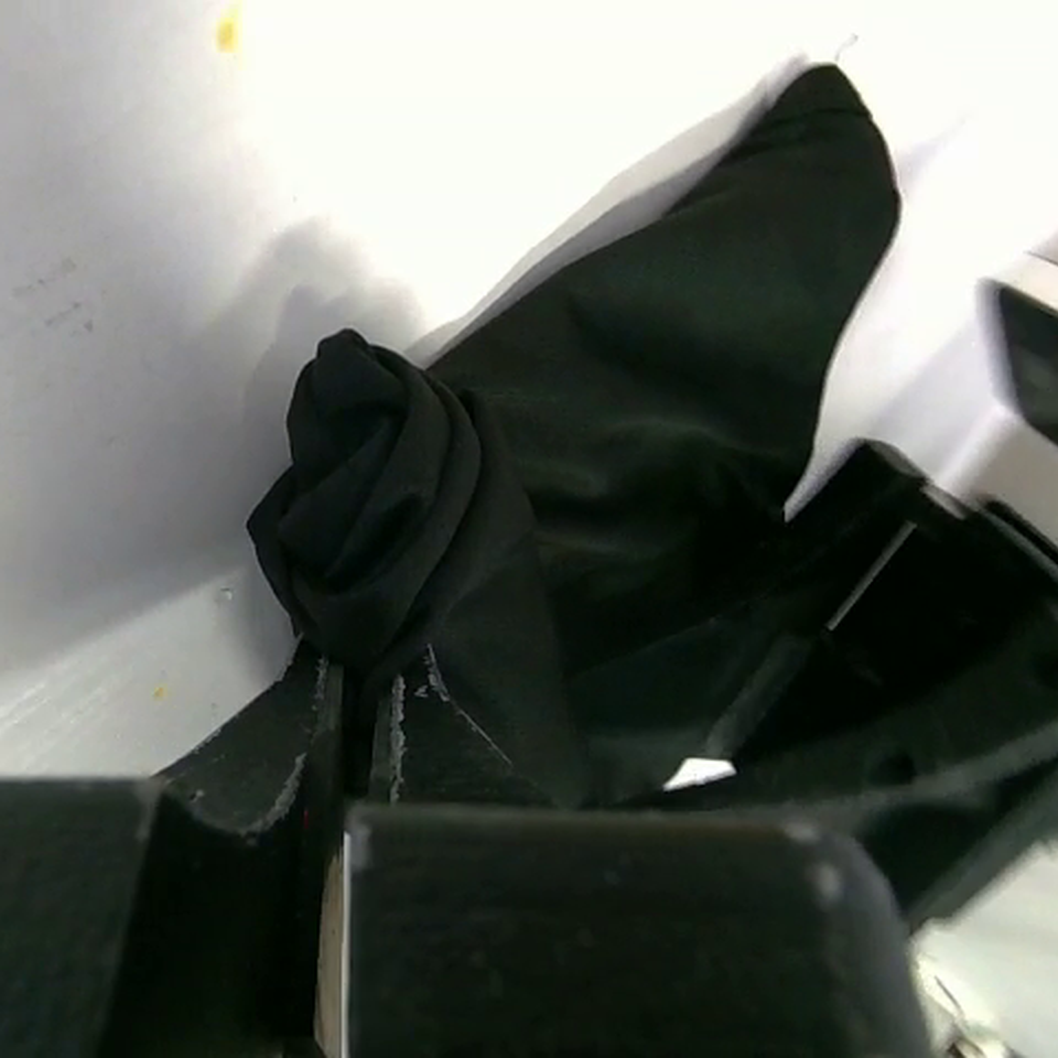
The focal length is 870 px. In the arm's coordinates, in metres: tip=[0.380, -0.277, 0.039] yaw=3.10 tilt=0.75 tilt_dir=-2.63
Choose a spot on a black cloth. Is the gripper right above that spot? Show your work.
Black cloth: pixel (514, 508)
Where the gripper would land: (296, 571)
Error right in the image ≈ 0.026 m
Error up in the image ≈ 0.019 m
Image right, in the arm's axes = (cos(yaw), sin(yaw)) = (cos(3.10), sin(3.10)) = (-0.999, 0.042)
Image up, in the arm's axes = (-sin(yaw), cos(yaw)) = (-0.042, -0.999)
Move = error right × image right + error up × image up = 0.026 × (-0.999, 0.042) + 0.019 × (-0.042, -0.999) = (-0.027, -0.018) m
New position = tip + move = (0.380, -0.277) + (-0.027, -0.018) = (0.353, -0.295) m
Length of the move = √((-0.027)² + (-0.018)²) = 0.032 m
Lined up (within 0.02 m)? 0.032 ≥ 0.02, so no
